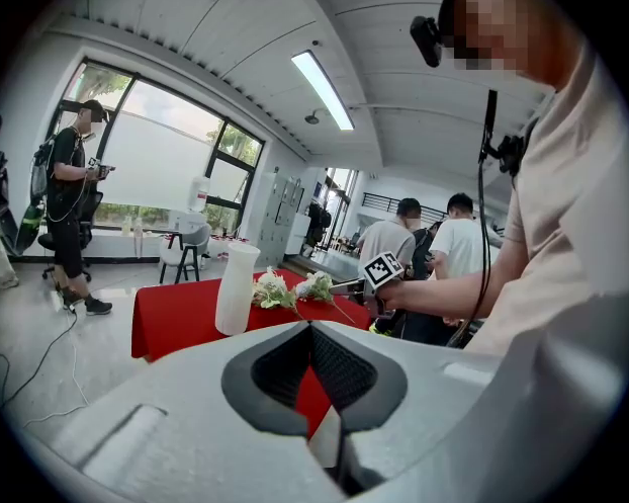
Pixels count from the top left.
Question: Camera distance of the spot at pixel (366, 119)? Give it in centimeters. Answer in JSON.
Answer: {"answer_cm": 180.5}

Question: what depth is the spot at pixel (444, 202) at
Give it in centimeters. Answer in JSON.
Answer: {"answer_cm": 428.1}

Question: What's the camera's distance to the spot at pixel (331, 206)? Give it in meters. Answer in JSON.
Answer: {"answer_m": 4.766}

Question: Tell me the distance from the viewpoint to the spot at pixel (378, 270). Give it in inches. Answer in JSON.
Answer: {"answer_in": 13.8}

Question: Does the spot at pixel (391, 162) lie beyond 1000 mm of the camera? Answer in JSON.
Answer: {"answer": true}

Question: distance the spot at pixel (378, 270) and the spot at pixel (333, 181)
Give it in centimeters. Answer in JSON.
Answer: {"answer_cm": 475.9}

